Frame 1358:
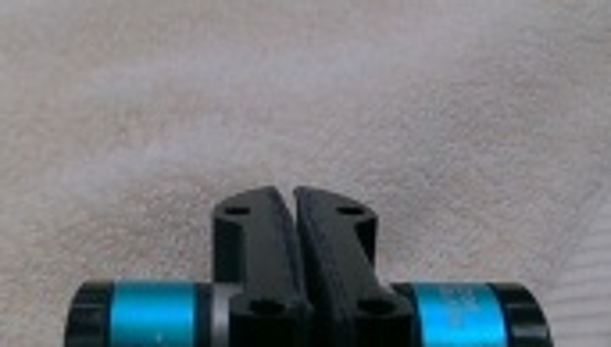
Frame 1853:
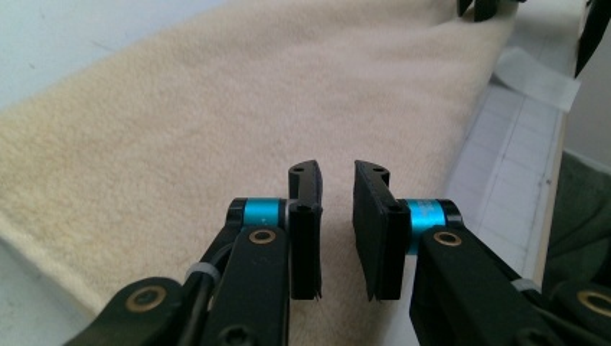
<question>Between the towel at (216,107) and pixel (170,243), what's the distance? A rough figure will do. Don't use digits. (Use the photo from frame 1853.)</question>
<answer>nine centimetres</answer>
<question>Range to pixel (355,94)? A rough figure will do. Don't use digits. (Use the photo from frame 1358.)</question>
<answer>sixteen centimetres</answer>
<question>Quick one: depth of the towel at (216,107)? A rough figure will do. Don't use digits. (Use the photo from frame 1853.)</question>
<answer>seventeen centimetres</answer>
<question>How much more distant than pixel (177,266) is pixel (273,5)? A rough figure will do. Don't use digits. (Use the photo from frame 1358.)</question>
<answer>six centimetres</answer>
